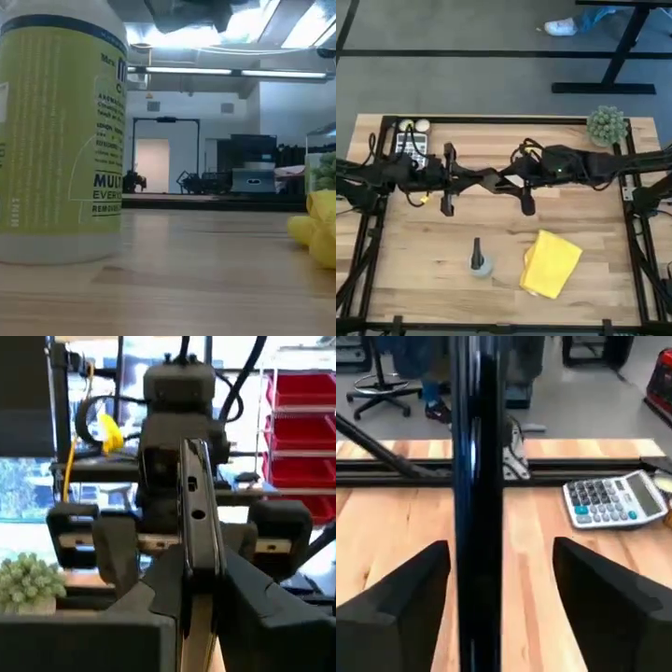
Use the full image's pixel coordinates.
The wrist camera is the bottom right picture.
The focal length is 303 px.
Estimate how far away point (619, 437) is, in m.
2.126
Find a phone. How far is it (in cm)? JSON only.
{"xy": [477, 476], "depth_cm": 8.0}
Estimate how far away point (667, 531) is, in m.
0.492
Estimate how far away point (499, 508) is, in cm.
8.3
